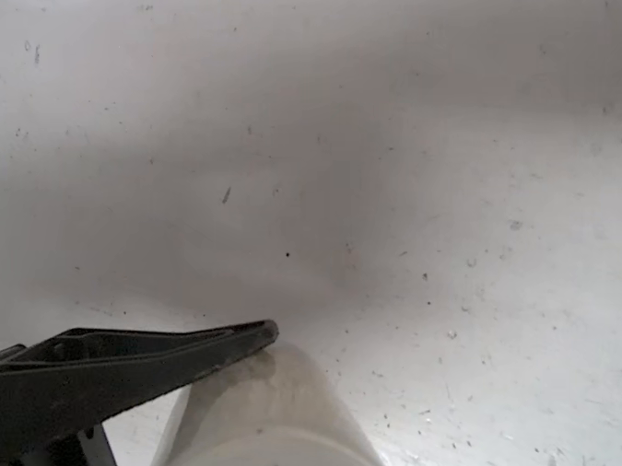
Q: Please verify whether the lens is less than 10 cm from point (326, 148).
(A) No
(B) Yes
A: (A) No
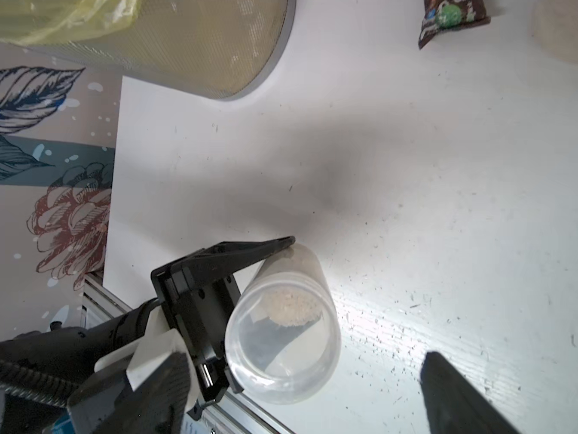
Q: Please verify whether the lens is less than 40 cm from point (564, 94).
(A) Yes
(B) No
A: (A) Yes
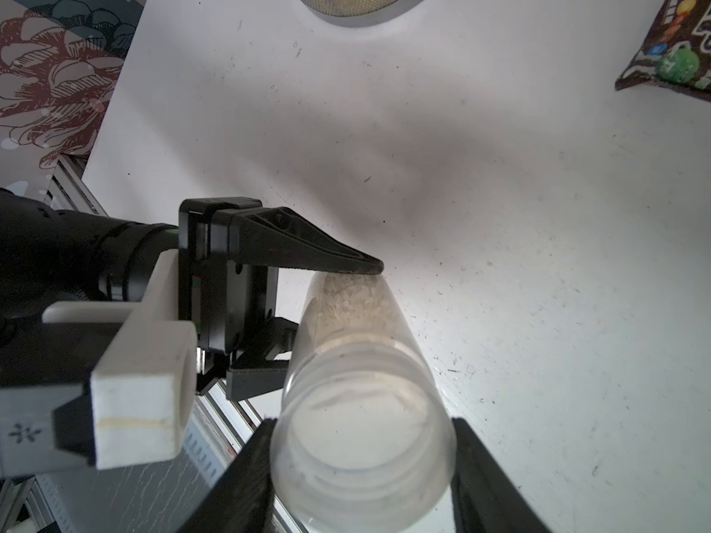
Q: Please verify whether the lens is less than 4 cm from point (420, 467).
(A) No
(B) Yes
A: (A) No
